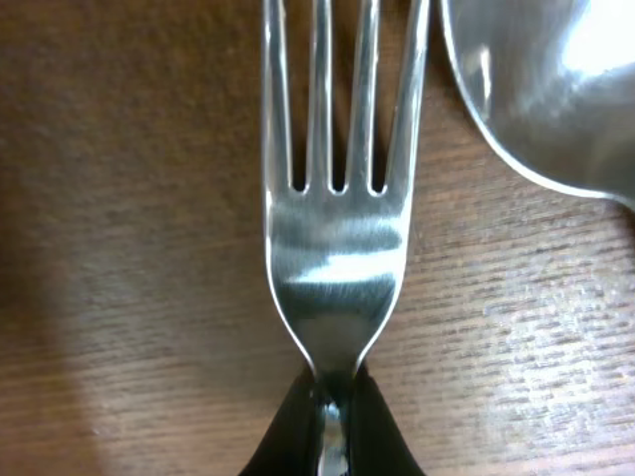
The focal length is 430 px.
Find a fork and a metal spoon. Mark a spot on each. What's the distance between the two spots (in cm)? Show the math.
Fork: pixel (337, 232), depth ~ 7.8 cm
Metal spoon: pixel (589, 75), depth ~ 6.9 cm
Offset across the image ~ 4.8 cm
Depth offset = 7.8 - 6.9 = 0.9 cm
Straight-line distance = sqrt(offset across the image**2 + depth offset**2) = sqrt(4.8**2 + 0.9**2) = 4.9 cm
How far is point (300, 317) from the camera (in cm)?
8.3
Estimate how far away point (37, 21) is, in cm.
7.1
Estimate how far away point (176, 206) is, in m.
0.083
